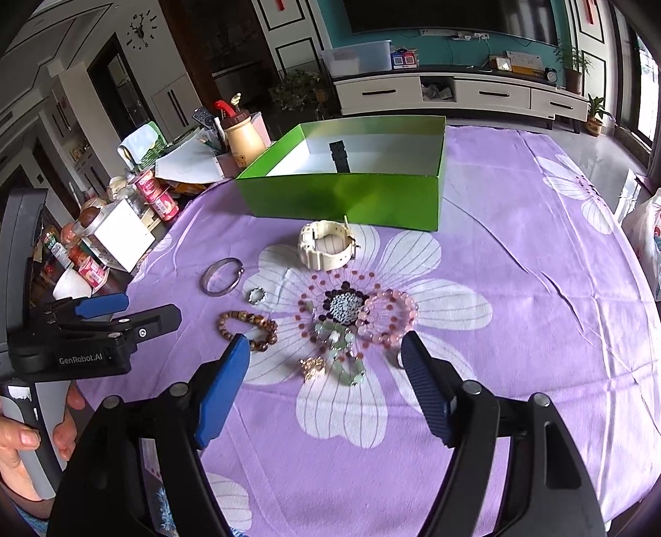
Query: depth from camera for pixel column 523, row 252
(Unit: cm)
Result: 23.2
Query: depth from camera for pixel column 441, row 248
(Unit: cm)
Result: 26.7
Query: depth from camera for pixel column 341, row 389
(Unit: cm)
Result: 19.8
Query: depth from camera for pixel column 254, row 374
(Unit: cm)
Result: 22.4
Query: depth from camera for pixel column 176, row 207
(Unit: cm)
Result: 52.2
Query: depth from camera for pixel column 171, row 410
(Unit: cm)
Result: 6.2
